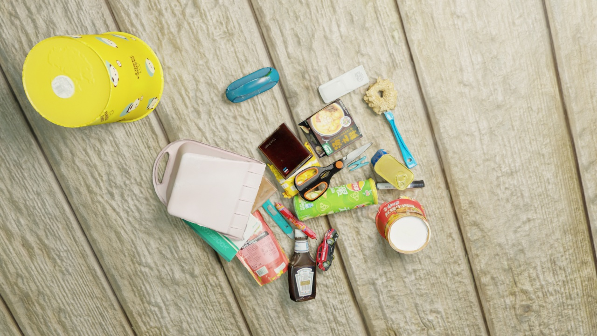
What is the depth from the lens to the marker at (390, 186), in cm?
114.4
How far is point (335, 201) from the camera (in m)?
1.095
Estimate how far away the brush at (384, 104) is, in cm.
109.8
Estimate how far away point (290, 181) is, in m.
1.107
